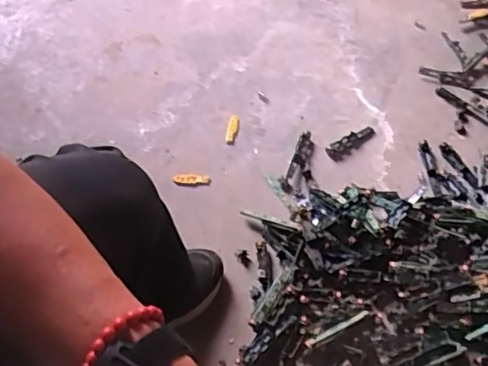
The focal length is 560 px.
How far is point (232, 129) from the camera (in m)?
1.03
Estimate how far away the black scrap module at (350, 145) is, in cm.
102.0
